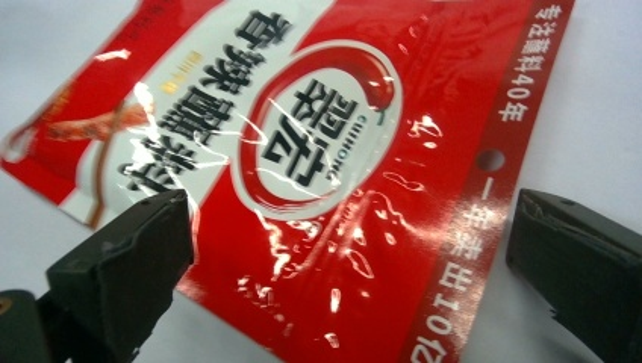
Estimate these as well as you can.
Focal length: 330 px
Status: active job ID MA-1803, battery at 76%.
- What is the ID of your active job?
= My active job ID is MA-1803.
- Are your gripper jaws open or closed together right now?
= Open, with a gap between them.
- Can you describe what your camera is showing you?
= A shiny, mostly red packet with white areas and Chinese writing lies on a plain, pale surface. It has an oval logo with a chili pepper design, and bright glare shows on its wrinkled plastic. My two black gripper jaws are visible at the left and right edges.
- Check whether the distance from the camera to the packet at (326, 152) is below 21 cm. (Y/N)
= Y
